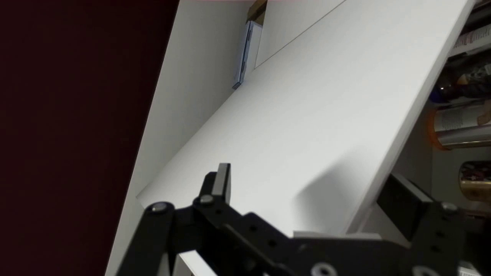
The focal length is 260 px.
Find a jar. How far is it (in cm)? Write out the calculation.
Location: (476, 180)
Edge pixels: (474, 161), (474, 201)
Size in pixels = 201 - 161 = 40 px
Real size ~ 7.2 cm
Depth = focal length * real size / size in pixels = 260 * 7.2 / 40 = 46.8 cm
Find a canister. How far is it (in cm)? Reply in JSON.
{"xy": [462, 126], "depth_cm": 40.3}
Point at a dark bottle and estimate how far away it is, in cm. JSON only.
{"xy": [473, 82], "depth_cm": 40.4}
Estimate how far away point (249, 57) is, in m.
0.987
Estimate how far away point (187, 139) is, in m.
1.280
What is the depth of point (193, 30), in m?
1.361
